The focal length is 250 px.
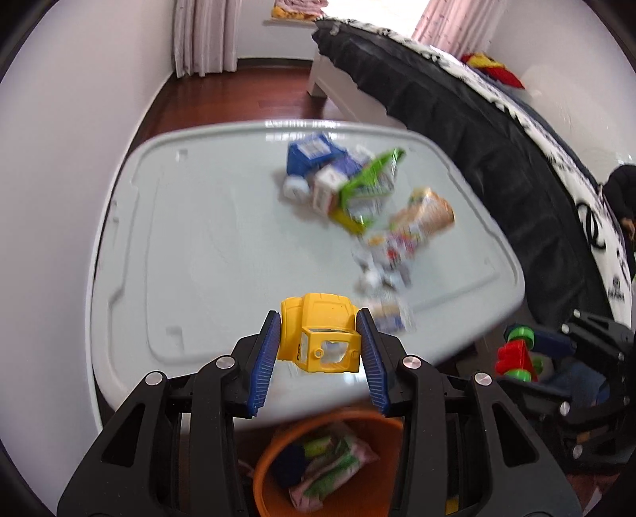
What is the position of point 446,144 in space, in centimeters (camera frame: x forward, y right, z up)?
(49.8, 31.3, 28.3)

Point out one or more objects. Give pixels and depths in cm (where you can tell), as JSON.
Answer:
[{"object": "orange snack packet", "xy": [425, 210], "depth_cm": 27.4}, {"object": "yellow toy cab", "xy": [318, 338], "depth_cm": 10.1}, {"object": "orange bin", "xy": [278, 457]}, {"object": "blue carton", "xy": [310, 153], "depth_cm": 29.4}, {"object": "green wrapper", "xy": [369, 186], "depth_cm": 28.6}, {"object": "grey tub lid", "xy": [207, 238], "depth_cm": 25.9}]

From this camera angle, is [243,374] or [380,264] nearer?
[243,374]

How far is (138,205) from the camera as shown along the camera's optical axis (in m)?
0.257

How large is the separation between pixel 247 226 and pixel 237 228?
0.040 ft

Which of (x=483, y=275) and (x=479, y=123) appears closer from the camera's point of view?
(x=483, y=275)

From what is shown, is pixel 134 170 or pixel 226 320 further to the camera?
pixel 134 170

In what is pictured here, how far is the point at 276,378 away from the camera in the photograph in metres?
0.199

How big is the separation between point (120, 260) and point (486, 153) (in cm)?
64.9

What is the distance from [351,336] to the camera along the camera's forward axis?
105 mm

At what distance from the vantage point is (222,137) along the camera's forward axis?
0.356m

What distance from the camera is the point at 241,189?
0.306 m

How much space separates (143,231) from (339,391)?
0.936ft

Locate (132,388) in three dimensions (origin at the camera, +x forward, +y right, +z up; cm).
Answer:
(15.4, -17.6, -12.2)

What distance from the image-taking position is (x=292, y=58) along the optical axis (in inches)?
59.58

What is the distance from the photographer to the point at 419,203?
282 mm

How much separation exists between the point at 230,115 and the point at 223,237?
1097 millimetres

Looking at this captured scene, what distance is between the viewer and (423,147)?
1.588 feet
